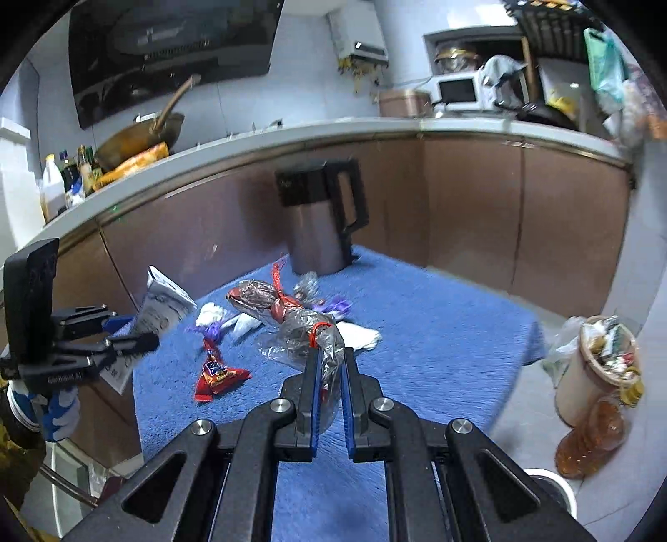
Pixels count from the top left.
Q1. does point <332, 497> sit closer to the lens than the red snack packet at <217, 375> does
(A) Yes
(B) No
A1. (A)

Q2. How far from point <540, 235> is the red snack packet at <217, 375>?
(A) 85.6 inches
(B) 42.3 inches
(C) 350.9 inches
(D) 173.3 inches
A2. (B)

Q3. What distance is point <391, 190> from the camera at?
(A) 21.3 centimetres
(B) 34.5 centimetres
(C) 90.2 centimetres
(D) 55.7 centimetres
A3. (C)

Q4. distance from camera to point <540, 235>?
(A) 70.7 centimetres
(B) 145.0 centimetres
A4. (A)

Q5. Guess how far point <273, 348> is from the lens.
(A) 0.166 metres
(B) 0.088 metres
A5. (A)

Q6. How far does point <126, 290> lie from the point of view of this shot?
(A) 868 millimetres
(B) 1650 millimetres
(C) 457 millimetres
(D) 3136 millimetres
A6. (C)

